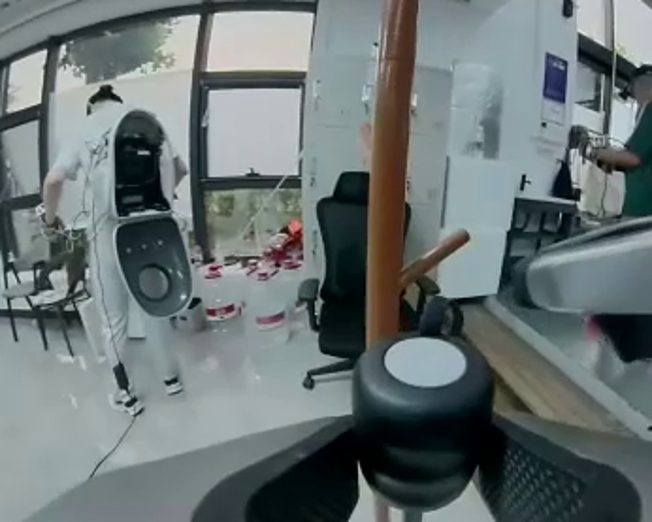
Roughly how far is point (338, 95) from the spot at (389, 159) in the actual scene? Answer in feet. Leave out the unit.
5.6

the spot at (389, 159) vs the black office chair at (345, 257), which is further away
black office chair

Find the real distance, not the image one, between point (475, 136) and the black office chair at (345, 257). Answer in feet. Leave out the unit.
4.4

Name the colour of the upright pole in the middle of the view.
The upright pole is reddish-brown.

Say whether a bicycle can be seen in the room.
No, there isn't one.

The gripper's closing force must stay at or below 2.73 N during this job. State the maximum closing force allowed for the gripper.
The maximum closing force allowed is 2.73 N.

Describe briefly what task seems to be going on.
Carrying or handling a toilet seat and lid, it seems

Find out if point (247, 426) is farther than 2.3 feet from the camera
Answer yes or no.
yes

